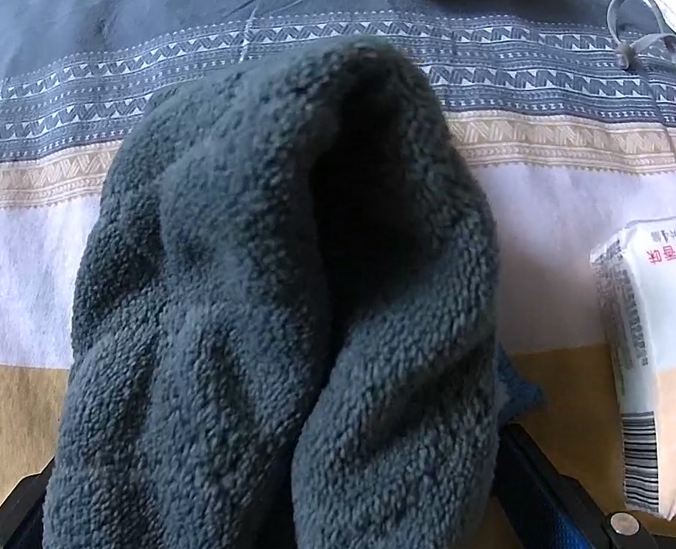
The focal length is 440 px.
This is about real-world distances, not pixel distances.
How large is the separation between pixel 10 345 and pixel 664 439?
0.209 m

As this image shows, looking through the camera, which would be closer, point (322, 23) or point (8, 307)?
point (8, 307)

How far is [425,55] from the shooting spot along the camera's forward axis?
162mm

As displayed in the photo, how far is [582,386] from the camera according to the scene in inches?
4.53

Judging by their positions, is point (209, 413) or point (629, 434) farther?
point (629, 434)

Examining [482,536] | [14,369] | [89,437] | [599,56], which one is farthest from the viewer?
[599,56]

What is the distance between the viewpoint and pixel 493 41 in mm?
166

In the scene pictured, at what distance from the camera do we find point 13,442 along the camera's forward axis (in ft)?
0.377

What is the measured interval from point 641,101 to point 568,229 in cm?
8.7

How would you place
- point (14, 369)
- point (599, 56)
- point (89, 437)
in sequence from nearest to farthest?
1. point (89, 437)
2. point (14, 369)
3. point (599, 56)

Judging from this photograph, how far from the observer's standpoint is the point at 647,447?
0.308 ft

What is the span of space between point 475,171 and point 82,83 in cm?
17.6

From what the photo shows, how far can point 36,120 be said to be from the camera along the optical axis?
0.547 feet

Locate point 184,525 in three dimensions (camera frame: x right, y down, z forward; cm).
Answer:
(-2.2, 3.7, 5.6)

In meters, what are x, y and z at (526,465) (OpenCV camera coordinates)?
(0.044, 0.042, 0.089)

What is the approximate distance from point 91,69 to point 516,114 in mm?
189

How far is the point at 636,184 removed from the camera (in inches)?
5.54

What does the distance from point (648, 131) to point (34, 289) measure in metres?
0.252

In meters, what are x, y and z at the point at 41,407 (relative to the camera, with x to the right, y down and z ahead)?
(-0.098, 0.043, 0.119)

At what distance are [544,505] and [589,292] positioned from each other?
7.3 cm

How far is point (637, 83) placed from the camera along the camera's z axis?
156 millimetres

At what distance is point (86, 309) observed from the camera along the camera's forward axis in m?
0.069

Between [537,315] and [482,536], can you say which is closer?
[482,536]
